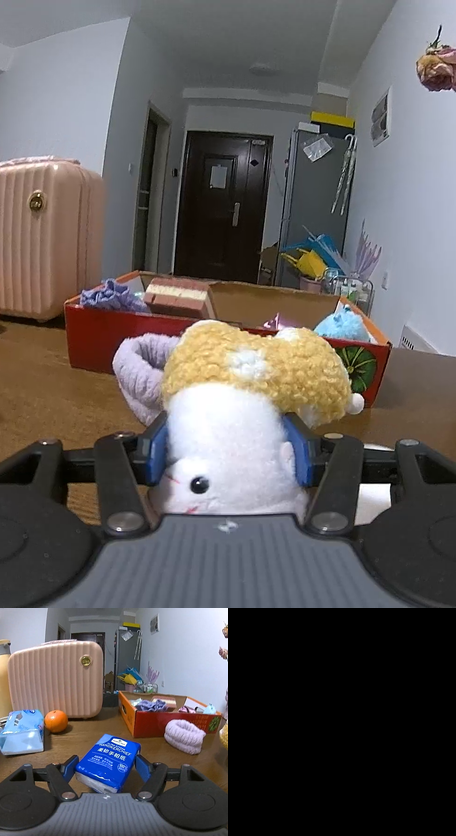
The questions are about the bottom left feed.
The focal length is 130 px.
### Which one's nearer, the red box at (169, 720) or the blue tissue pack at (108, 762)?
the blue tissue pack

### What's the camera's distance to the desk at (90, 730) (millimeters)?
341 mm

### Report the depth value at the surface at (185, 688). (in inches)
49.4 in

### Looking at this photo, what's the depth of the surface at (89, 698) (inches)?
14.2 in

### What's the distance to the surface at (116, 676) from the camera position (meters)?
2.810 m

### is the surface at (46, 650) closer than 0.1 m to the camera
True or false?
false

